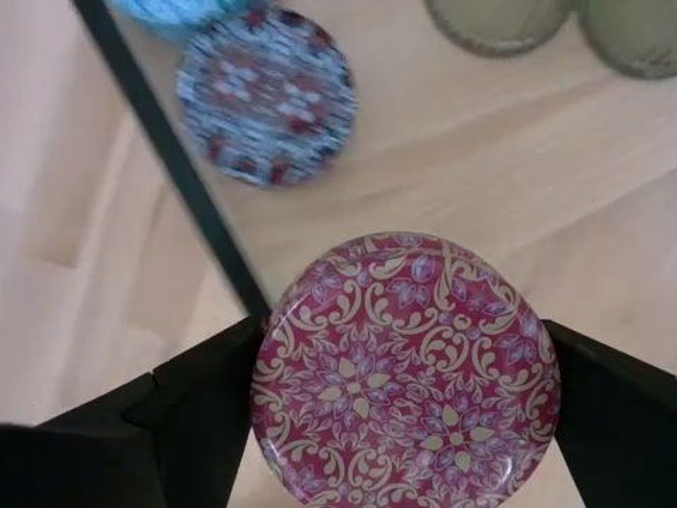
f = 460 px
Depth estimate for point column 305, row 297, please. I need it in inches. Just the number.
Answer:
3
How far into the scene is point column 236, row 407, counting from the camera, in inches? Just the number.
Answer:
3
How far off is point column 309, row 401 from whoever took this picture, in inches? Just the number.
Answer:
3
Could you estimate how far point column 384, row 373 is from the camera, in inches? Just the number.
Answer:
3
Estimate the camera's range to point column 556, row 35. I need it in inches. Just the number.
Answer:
8
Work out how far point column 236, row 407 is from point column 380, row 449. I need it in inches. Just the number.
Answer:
1
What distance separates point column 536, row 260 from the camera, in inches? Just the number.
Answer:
14
